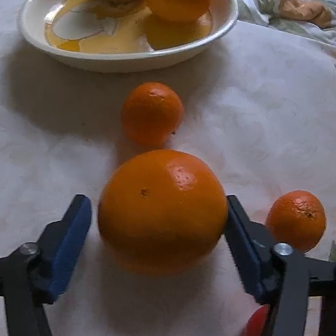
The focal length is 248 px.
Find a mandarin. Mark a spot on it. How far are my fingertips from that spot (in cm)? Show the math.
Where the fingertips would meet: pixel (156, 206), depth ~ 12.9 cm
Mandarin: pixel (151, 113), depth ~ 13.2 cm
Ahead = object depth - fingertip depth = 13.2 - 12.9 = 0.3 cm
Right of the fingertips ~ -0.3 cm
Down from the fingertips ~ -5.0 cm
Straight-line distance = sqrt(ahead**2 + right**2 + down**2) = sqrt(0.3**2 + (-0.3)**2 + (-5.0)**2) = 5.0 cm
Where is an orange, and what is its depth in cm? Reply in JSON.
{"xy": [162, 210], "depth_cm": 8.9}
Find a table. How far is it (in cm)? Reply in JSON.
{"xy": [293, 104], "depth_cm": 17.8}
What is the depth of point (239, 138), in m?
0.160
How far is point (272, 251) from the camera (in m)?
0.073
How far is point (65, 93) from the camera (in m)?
0.175
